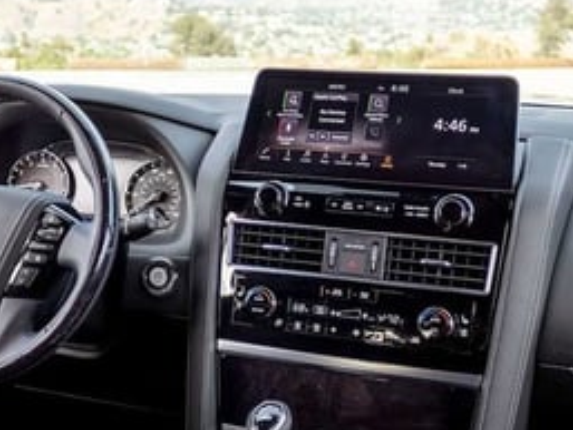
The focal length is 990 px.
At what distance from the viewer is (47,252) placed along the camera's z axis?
1.93m

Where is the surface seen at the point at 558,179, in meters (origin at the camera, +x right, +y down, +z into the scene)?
(0.58, -0.07, 2.21)

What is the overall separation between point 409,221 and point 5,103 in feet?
3.01

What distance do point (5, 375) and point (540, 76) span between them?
4.72ft

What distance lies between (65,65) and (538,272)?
1.50m

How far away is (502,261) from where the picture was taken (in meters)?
2.16

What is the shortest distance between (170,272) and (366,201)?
1.85ft

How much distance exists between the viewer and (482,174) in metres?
2.18

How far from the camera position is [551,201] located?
2.17m

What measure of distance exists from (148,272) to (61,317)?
68 cm

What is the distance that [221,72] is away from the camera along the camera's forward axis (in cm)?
288

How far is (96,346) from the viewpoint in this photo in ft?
8.48

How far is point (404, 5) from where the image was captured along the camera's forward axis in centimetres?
271

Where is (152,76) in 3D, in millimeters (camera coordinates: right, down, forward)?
(-393, -404, 2883)

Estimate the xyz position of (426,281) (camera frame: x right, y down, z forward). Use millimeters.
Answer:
(303, 147, 2185)

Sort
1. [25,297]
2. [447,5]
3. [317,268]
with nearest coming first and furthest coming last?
[25,297] → [317,268] → [447,5]

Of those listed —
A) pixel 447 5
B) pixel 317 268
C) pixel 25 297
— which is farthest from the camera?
pixel 447 5

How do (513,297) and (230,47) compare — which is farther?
(230,47)

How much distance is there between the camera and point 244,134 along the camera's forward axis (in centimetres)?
236

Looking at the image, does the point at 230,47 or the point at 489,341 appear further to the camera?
the point at 230,47

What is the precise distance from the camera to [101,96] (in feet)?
8.41

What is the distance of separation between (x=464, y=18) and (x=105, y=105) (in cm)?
96

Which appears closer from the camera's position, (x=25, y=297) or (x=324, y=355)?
(x=25, y=297)
